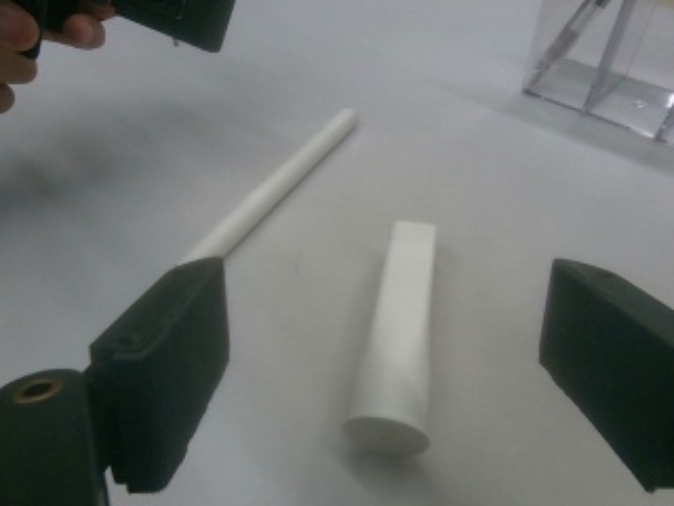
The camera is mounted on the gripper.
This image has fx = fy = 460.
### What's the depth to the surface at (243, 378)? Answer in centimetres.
17.0 cm

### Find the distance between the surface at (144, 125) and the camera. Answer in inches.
11.3 in

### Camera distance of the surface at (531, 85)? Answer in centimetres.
28.3 cm

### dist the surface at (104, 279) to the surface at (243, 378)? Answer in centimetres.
8.6 cm

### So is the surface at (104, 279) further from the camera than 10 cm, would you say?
yes

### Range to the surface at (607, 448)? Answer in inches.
5.7 in

